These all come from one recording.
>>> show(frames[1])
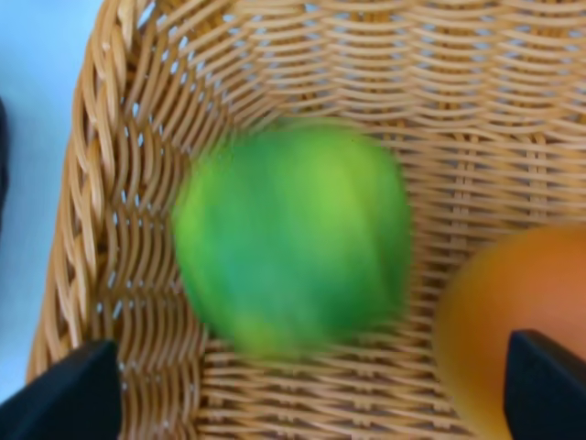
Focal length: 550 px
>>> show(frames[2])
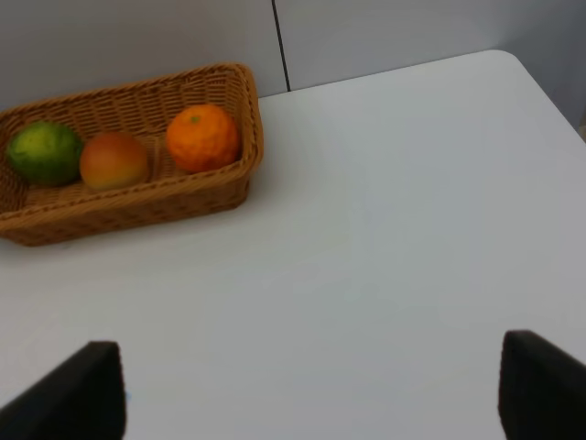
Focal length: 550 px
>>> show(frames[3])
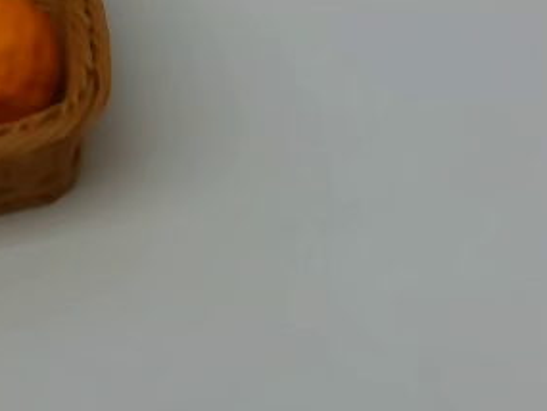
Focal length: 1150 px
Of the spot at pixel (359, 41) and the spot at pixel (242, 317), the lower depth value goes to the spot at pixel (242, 317).
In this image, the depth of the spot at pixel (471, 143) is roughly fifty-four centimetres.
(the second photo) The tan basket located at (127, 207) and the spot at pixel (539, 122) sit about forty-one centimetres from each other.
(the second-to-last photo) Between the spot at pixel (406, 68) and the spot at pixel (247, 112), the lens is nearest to the spot at pixel (247, 112).
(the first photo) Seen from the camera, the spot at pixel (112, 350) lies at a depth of twelve centimetres.
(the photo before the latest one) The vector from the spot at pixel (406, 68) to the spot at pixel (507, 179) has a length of twenty-one centimetres.
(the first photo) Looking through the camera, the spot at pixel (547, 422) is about ten centimetres away.
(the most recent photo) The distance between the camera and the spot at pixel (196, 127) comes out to fifty-six centimetres.
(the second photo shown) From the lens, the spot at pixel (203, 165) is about fifty-two centimetres away.
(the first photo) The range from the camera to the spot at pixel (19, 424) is eight centimetres.
